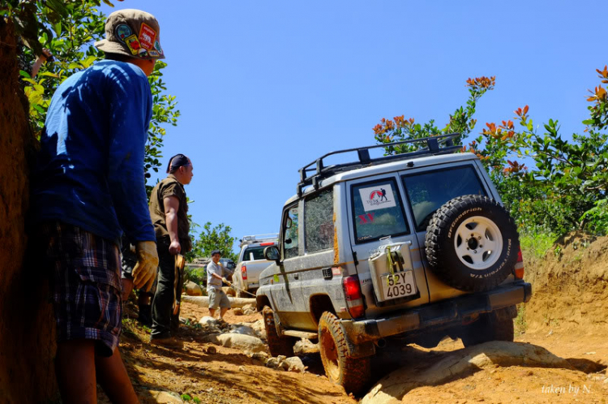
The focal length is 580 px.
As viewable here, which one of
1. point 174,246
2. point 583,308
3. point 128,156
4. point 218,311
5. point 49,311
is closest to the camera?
point 128,156

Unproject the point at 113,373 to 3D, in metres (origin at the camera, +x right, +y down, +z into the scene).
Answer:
(-0.82, 0.74, 2.52)

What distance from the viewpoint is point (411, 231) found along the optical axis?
17.3ft

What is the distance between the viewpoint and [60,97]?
264cm

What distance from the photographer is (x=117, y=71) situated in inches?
102

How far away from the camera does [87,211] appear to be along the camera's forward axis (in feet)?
7.87

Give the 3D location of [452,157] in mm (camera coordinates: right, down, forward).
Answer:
(1428, -424, 5582)

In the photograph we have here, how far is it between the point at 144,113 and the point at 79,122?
0.28 meters

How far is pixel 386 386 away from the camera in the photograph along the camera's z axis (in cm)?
519

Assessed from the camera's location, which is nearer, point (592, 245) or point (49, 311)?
point (49, 311)

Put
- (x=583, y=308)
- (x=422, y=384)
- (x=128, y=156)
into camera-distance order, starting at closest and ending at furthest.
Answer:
(x=128, y=156)
(x=422, y=384)
(x=583, y=308)

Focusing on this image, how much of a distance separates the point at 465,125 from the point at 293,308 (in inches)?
329

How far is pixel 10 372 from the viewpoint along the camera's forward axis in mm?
2320

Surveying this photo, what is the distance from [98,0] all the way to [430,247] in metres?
3.25

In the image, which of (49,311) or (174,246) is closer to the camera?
(49,311)

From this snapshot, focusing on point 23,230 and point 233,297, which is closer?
point 23,230

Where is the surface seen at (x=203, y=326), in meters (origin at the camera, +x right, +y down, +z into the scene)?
(-1.59, 1.98, 9.25)

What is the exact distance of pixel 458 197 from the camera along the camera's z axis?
510 centimetres

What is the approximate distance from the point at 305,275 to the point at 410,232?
1387 millimetres

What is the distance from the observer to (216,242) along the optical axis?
38125mm

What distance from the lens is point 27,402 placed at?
2.47m

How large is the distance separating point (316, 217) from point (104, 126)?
11.7 feet

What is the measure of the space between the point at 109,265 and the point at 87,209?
9.7 inches
